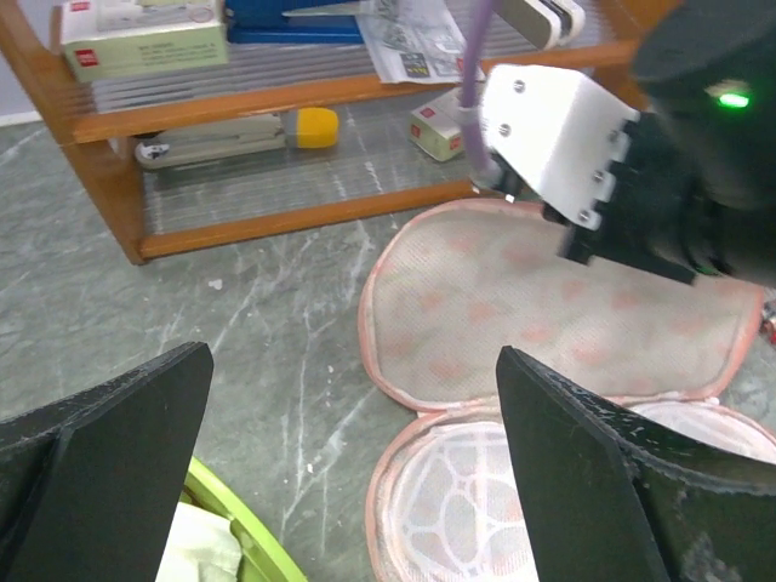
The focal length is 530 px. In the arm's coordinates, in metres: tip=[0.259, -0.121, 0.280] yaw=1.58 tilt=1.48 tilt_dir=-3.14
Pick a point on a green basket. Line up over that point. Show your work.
Green basket: pixel (216, 494)
Spot straight below the gripper: (351, 528)
Gap right in the picture ≈ -0.081 m
Gap up in the picture ≈ 0.005 m
Picture right, in the arm's axes = (cos(yaw), sin(yaw)) = (cos(1.58), sin(1.58)) = (-0.009, 1.000)
Picture up, in the arm's axes = (-sin(yaw), cos(yaw)) = (-1.000, -0.009)
Move = gap right × picture right + gap up × picture up = -0.081 × (-0.009, 1.000) + 0.005 × (-1.000, -0.009) = (-0.004, -0.081) m
Target = tip + move = (0.259, -0.121) + (-0.004, -0.081) = (0.255, -0.202) m
Length of the move = √((-0.004)² + (-0.081)²) = 0.081 m
Lined up before moving (within 0.02 m)? 0.081 ≥ 0.02, so no
